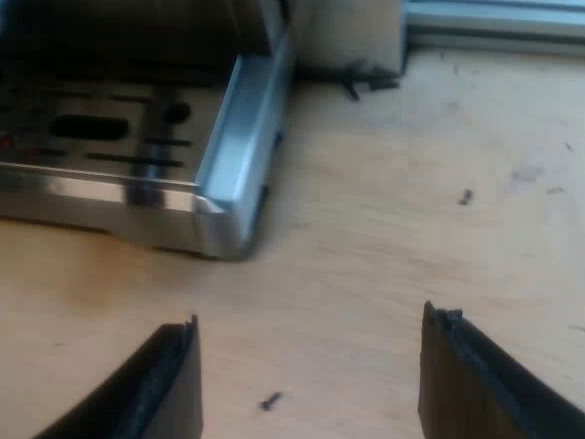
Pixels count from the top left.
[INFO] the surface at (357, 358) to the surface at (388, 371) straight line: 20 mm.
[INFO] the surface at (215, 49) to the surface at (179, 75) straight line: 30 mm.
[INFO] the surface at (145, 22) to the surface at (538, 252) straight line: 298 mm.
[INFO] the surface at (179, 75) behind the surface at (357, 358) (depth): 59 mm.
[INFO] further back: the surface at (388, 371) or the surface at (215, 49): The surface at (215, 49).
